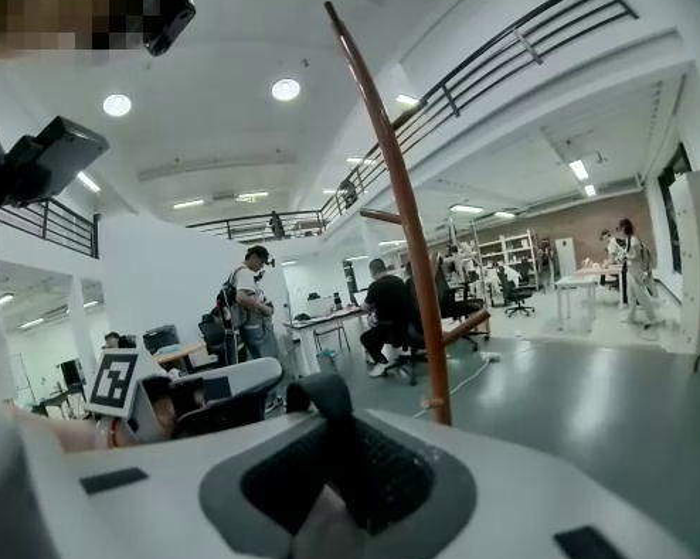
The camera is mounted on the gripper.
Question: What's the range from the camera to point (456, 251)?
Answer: 2.96m.

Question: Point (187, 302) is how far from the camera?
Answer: 3.70m.

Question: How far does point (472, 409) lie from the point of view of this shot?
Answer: 1.32m.

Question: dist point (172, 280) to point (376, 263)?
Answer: 4.13m.

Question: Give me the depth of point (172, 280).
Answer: 3.62m.

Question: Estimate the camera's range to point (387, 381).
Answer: 2.12m.

